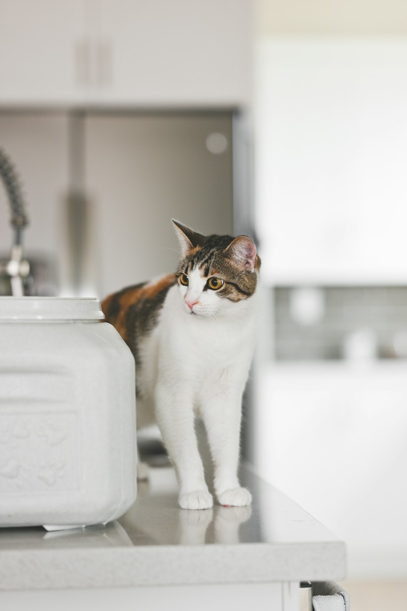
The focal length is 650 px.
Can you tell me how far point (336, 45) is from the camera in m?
3.16

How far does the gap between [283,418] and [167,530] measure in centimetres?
239

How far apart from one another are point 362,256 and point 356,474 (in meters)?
1.05

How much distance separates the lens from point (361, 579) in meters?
3.06

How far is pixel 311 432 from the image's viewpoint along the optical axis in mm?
2980

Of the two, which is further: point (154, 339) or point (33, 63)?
point (33, 63)

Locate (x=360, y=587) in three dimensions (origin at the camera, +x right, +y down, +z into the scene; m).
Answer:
(0.73, 1.31, 3.02)

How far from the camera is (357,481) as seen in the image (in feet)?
9.71

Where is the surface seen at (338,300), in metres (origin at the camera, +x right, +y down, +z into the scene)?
(0.80, -0.03, 3.81)

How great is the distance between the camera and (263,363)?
2.95 metres

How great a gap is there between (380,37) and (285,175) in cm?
83

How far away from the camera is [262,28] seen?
3.31m

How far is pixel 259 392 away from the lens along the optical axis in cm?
291

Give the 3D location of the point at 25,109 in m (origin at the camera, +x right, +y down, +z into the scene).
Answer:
(-0.74, -0.81, 2.69)

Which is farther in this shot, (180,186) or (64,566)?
(180,186)

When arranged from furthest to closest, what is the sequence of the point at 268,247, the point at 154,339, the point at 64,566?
the point at 268,247
the point at 154,339
the point at 64,566

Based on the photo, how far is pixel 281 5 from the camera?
3098 mm

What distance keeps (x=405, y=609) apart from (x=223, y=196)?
1.88 meters

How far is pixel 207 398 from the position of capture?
2.70ft

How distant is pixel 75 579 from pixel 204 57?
2490 millimetres

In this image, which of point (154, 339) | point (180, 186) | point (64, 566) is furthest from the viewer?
point (180, 186)

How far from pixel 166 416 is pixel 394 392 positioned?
2.42 metres
